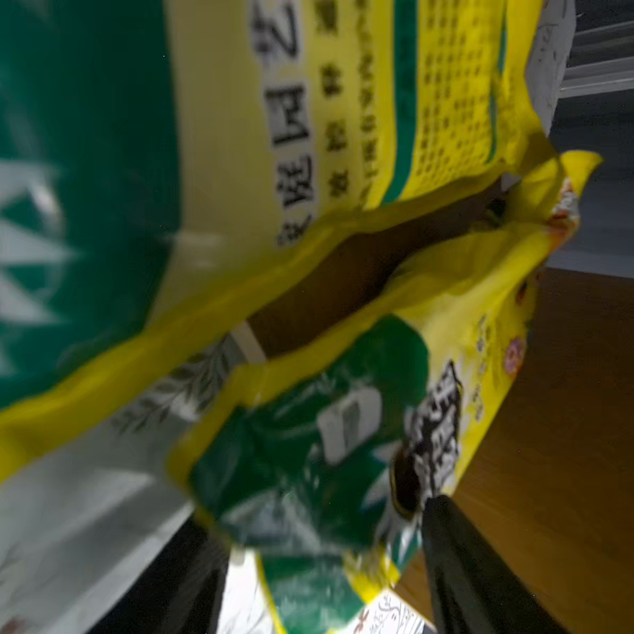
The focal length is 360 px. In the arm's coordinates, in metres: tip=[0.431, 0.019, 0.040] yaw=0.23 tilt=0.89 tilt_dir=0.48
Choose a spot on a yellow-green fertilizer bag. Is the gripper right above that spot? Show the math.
Yellow-green fertilizer bag: pixel (342, 432)
Going straight down, the gripper lands at: (337, 514)
Gap right in the image: about -0.016 m
Gap up in the image: about 0.038 m
Image right, in the arm's axes = (cos(yaw), sin(yaw)) = (cos(0.23), sin(0.23)) = (0.974, 0.228)
Image up, in the arm's axes = (-sin(yaw), cos(yaw)) = (-0.228, 0.974)
Move = gap right * image right + gap up * image up = -0.016 * (0.974, 0.228) + 0.038 * (-0.228, 0.974) = (-0.024, 0.033) m
New position = tip + move = (0.431, 0.019) + (-0.024, 0.033) = (0.407, 0.052) m
Distance to move = sqrt((-0.024)^2 + 0.033^2) = 0.041 m
Lined up (within 0.02 m)? 0.041 >= 0.02, so no
